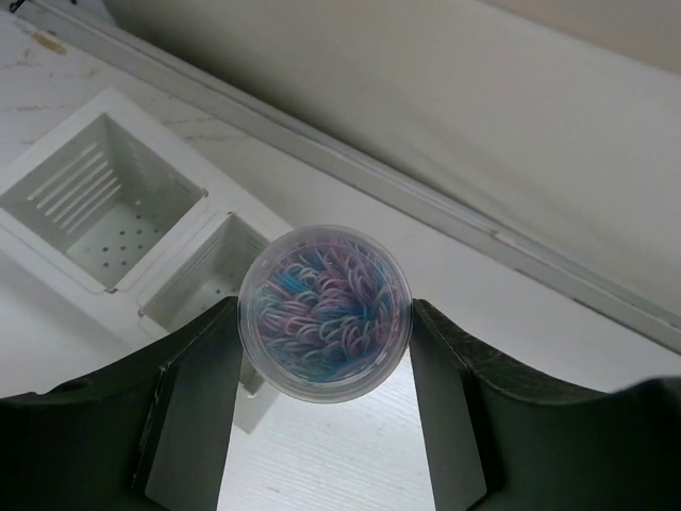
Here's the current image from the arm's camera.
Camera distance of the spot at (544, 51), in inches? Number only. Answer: 9.8
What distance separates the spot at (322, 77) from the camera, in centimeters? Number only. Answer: 36.5
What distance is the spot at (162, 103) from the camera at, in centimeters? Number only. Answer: 38.1
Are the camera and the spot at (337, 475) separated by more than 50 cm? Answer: No
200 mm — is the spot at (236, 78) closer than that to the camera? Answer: No
